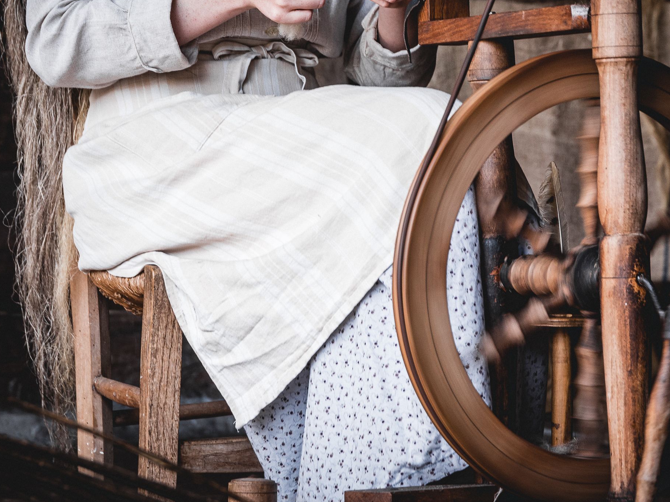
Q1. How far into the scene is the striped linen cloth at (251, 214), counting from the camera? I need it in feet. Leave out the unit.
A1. 6.3

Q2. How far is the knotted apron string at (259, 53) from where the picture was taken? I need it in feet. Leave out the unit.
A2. 7.1

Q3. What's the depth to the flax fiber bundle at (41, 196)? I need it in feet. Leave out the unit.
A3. 7.5

